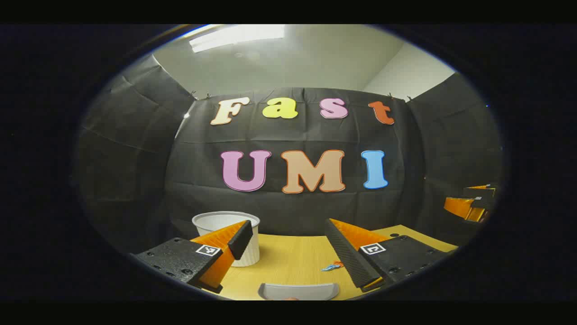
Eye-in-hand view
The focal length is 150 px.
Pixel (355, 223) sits 59.7 centimetres from the camera.
